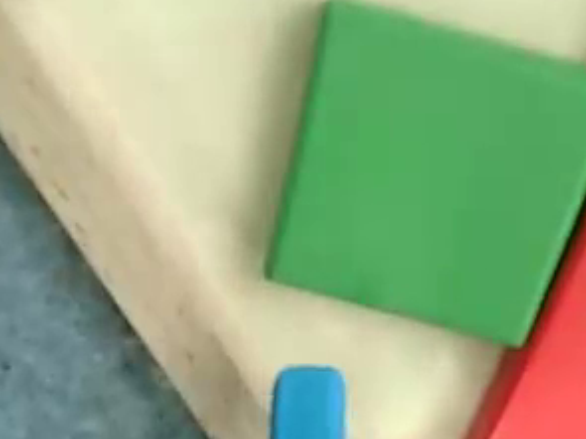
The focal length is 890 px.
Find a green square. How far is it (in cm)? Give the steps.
Pixel: (451, 147)
Opposite edges: (300, 137), (576, 212)
Size in the image = sqrt((576 - 300)^2 + (212 - 137)^2) = 286 px
Physical size ≈ 3.4 cm
Distance = focal length * physical size / size in the image = 890 * 3.4 / 286 = 10.6 cm
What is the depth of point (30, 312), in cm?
13.1
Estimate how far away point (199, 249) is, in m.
0.12
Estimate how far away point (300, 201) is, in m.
0.11
